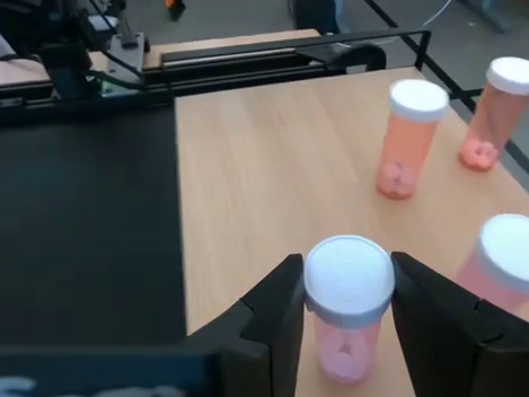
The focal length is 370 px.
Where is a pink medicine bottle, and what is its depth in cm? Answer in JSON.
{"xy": [514, 75], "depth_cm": 18.6}
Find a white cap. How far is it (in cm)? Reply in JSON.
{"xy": [349, 280], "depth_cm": 9.7}
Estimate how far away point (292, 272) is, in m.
0.089
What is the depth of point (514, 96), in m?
0.185
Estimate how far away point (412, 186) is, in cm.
20.4
